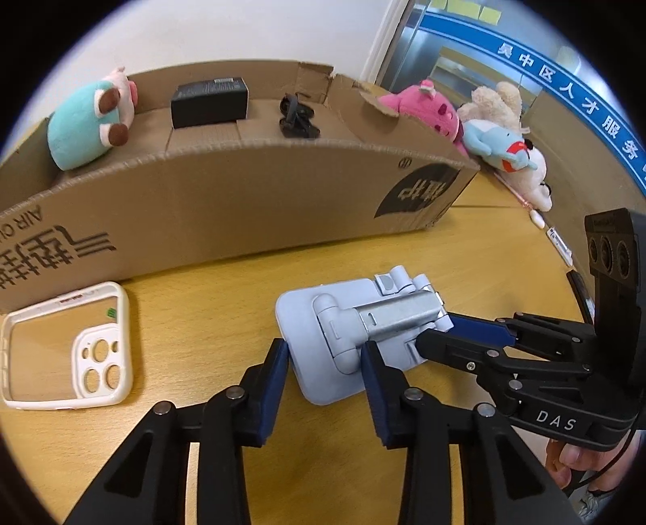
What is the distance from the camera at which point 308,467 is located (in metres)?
0.10

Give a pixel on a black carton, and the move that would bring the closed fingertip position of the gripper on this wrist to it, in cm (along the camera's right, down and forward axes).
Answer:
(209,101), offset (-13.8, -24.9, 8.8)

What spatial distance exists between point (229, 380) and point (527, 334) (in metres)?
0.19

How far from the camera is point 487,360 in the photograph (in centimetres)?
9.9

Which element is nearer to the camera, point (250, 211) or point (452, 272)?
point (250, 211)

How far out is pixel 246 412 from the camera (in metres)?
0.07

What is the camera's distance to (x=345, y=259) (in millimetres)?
185

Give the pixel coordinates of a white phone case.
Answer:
(68, 347)

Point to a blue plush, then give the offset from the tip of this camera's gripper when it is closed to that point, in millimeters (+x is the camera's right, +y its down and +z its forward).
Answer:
[497,145], offset (351, -305, 227)

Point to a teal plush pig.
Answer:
(88, 125)

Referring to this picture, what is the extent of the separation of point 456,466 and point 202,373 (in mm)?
171

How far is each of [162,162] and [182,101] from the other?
22.9 centimetres

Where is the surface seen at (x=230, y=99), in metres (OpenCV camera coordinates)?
(-0.115, -0.219, 0.230)

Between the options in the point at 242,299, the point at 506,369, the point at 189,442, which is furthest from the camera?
the point at 242,299

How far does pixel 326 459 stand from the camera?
106 millimetres

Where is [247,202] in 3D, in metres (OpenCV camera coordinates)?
(-0.039, -0.039, 0.118)

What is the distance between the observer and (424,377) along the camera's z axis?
0.15m

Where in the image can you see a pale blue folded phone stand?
(343, 343)

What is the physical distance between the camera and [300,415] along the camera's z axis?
0.12 metres

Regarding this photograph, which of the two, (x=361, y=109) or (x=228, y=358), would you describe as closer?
(x=228, y=358)

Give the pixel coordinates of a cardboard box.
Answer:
[225,202]

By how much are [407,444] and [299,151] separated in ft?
0.40

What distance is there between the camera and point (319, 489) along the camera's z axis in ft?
0.31
